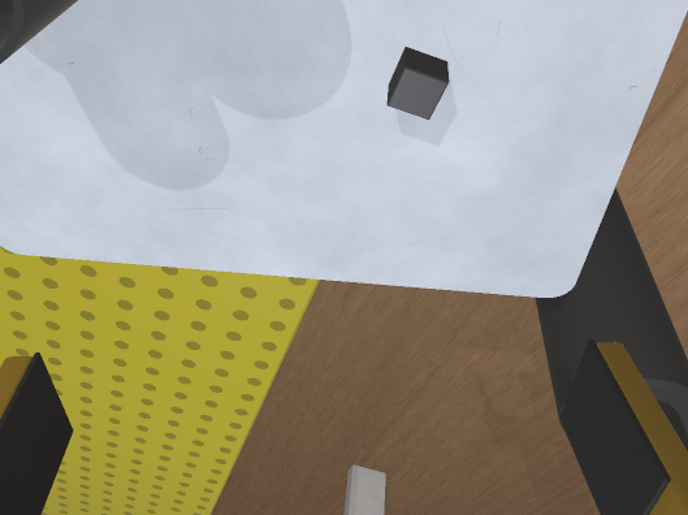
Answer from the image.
| forward distance from the jaw tips along the gripper's pointing direction to pixel column 108, row 126 | 19.8 centimeters. |
| the block seen at column 418, row 83 lateral offset from the gripper axis | Right 4.4 centimeters. |
| the block seen at column 418, row 83 forward distance from tips along the gripper's pointing direction | 14.9 centimeters. |
